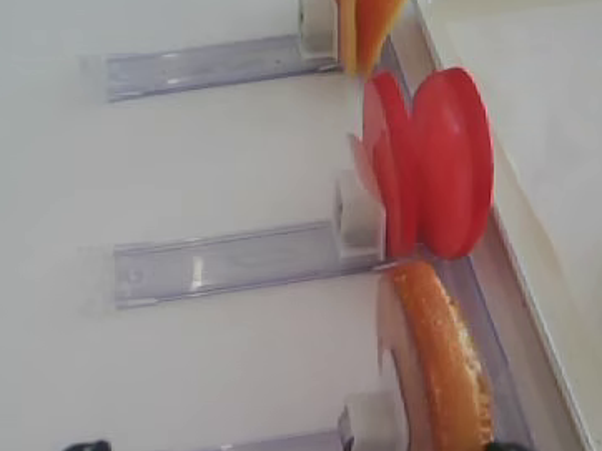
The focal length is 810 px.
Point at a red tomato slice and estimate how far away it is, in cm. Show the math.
Position in the image: (451, 132)
Edges: (448, 70), (460, 255)
Apparent size = sqrt((460 - 448)^2 + (255 - 70)^2) = 185 px
Real size: about 7.8 cm
Depth = focal length * real size / apparent size = 810 * 7.8 / 185 = 34.2 cm
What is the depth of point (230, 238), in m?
0.407
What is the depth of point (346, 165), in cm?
43.3
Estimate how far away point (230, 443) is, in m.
0.341
